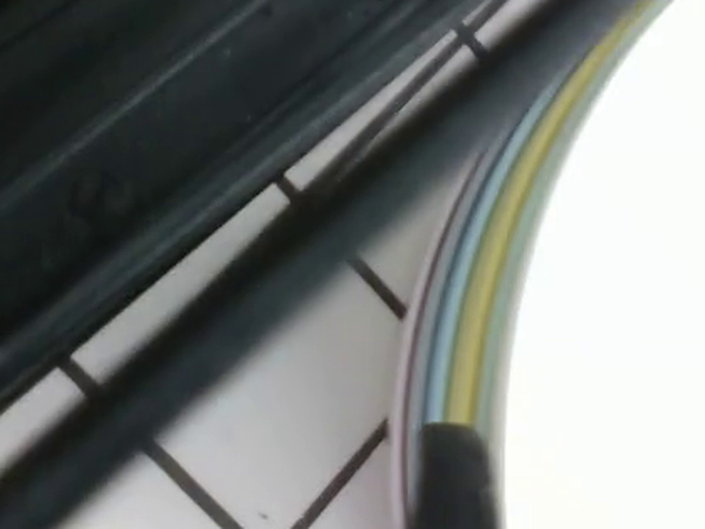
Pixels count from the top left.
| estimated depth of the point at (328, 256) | 171 millimetres |
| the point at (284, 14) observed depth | 169 millimetres |
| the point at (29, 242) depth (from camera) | 148 millimetres |
